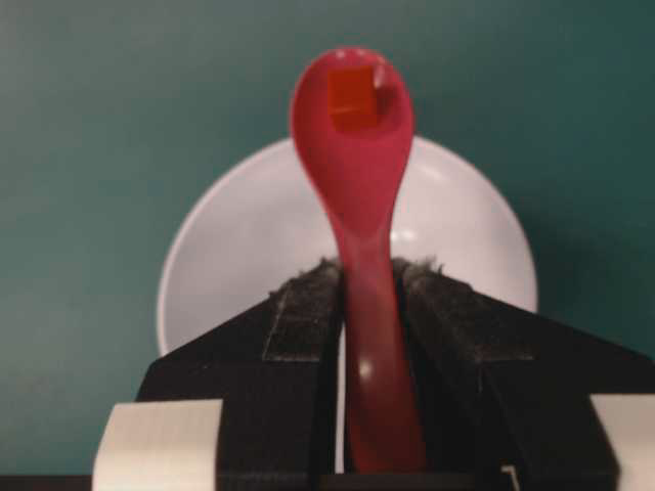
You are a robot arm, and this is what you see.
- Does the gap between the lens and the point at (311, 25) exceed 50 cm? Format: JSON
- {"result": false}
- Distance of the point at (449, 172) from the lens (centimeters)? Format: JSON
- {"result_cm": 26.8}
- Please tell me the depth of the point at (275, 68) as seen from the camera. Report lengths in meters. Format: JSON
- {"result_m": 0.392}
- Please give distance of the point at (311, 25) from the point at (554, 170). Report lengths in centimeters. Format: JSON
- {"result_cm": 16.7}
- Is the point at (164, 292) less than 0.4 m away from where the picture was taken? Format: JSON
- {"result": true}
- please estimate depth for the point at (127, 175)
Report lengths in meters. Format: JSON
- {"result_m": 0.381}
